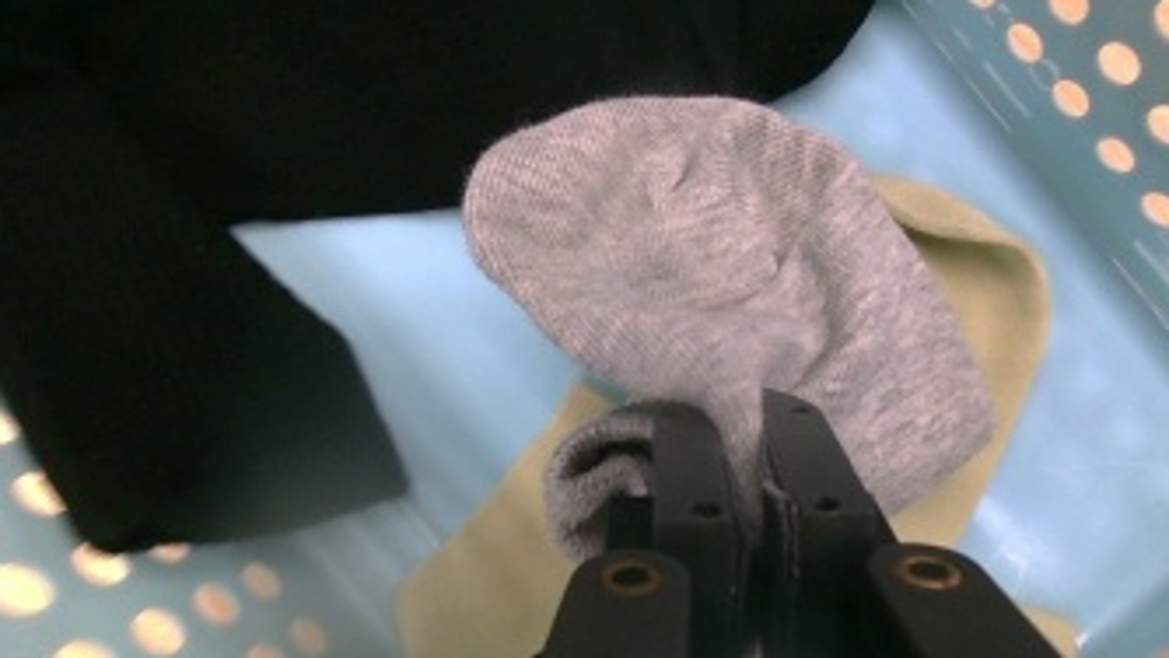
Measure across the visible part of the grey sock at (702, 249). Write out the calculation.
Real size ≈ 9.0 cm
Edge pixels: (544, 124), (967, 458)
Apparent size = sqrt((967 - 544)^2 + (458 - 124)^2) = 539 px
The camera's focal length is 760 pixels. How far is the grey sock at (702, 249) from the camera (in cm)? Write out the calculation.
Distance = focal length * real size / apparent size = 760 * 9.0 / 539 = 12.7 cm
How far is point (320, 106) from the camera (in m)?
0.17
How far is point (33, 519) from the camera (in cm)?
11.9
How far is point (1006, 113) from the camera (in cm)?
17.1
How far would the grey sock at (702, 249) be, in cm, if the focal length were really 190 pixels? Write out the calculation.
Distance = focal length * real size / apparent size = 190 * 9.0 / 539 = 3.2 cm
